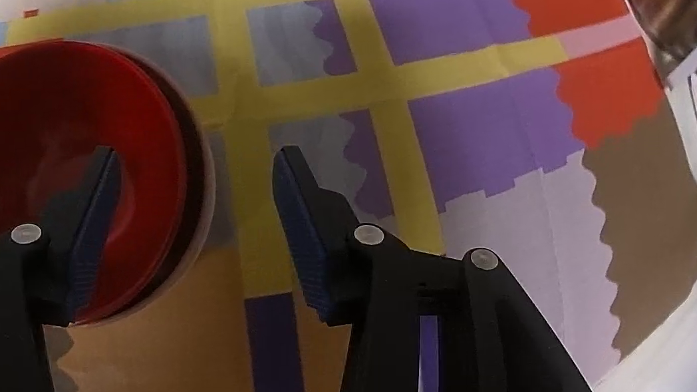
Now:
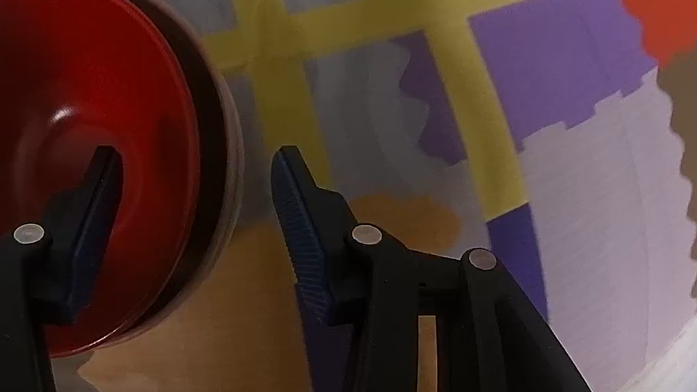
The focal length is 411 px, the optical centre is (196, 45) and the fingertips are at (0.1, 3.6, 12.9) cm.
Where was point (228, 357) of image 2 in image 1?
[187, 353]
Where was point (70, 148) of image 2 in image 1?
[65, 171]
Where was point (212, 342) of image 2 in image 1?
[175, 340]
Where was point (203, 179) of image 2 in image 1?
[188, 205]
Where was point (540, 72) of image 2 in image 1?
[467, 150]
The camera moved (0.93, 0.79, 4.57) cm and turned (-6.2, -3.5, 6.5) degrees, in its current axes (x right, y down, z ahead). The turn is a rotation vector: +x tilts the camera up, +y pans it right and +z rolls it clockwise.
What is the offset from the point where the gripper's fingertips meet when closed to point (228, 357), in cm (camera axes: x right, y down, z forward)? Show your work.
Same point in image 1: (187, 353)
Lens distortion: too large to triangulate
Depth by eye ~ 13.4 cm
Right of the camera ~ 1.3 cm
Down from the camera ~ 12.9 cm
Offset = (right, down, depth) - fingertips = (1.3, 12.9, 13.4) - (0.1, 3.6, 12.9) = (1.2, 9.3, 0.5) cm
Between the fingers? no
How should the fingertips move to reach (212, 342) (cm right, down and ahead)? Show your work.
Same point in image 1: (175, 340)
Lens distortion: too large to triangulate
Depth by eye ~ 13.9 cm
Right of the camera ~ 0.7 cm
Down from the camera ~ 12.4 cm
Offset = (right, down, depth) - fingertips = (0.7, 12.4, 13.9) - (0.1, 3.6, 12.9) = (0.6, 8.8, 1.0) cm
Between the fingers? no
